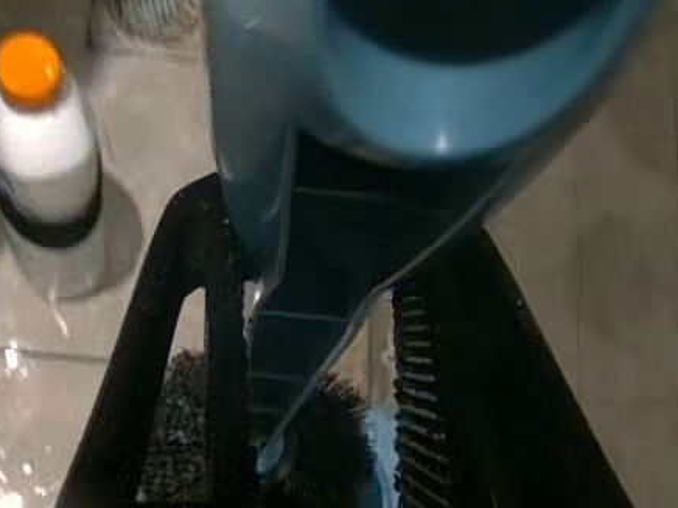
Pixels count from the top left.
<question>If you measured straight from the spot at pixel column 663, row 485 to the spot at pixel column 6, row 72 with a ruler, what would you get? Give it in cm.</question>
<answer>52.9</answer>
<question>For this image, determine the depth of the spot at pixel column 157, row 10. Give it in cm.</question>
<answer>76.4</answer>
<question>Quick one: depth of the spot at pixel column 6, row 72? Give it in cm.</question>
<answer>44.2</answer>
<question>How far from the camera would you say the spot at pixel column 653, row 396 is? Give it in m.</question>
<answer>0.741</answer>
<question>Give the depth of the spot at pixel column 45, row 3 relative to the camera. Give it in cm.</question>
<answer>74.5</answer>
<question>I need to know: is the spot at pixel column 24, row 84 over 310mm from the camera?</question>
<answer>yes</answer>
